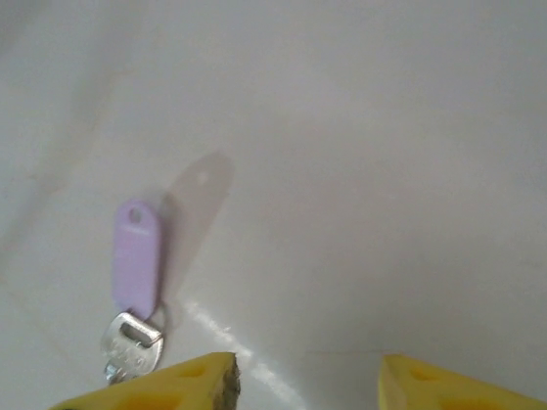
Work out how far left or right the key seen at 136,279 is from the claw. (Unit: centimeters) Left 7.0 centimetres.
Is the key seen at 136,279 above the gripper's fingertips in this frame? Yes.
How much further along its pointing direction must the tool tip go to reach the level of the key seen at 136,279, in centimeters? 6.2 centimetres.
